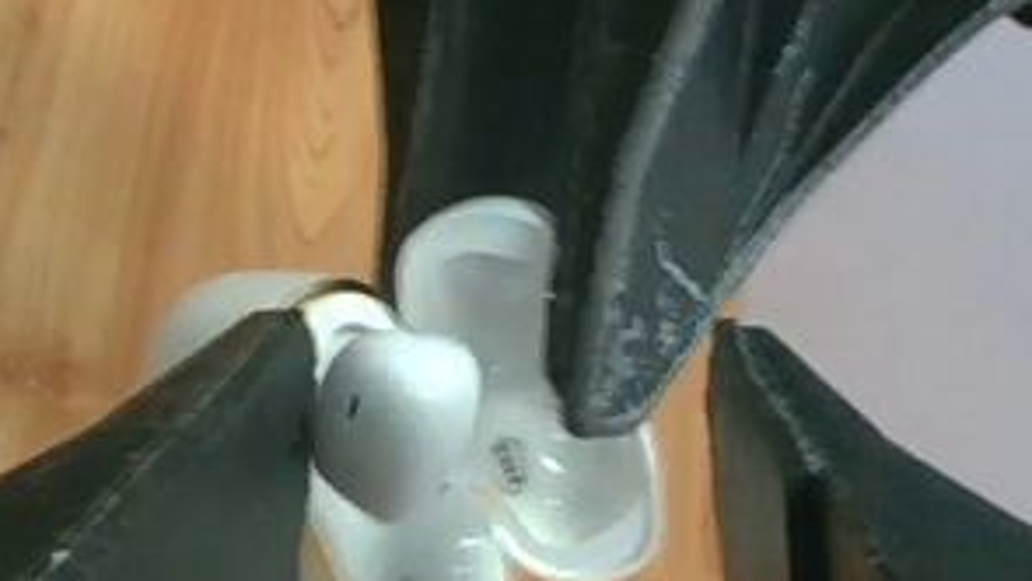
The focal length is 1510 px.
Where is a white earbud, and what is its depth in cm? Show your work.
Pixel: (393, 397)
Edge pixels: (374, 515), (411, 333)
Span in pixels = √((411 − 374)² + (515 − 333)²) = 186 px
Actual span ≈ 1.9 cm
Depth = focal length × actual span / span in pixels = 1510 × 1.9 / 186 = 15.4 cm
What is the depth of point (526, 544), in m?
0.173
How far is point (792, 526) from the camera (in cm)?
10.8
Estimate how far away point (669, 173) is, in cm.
16.0
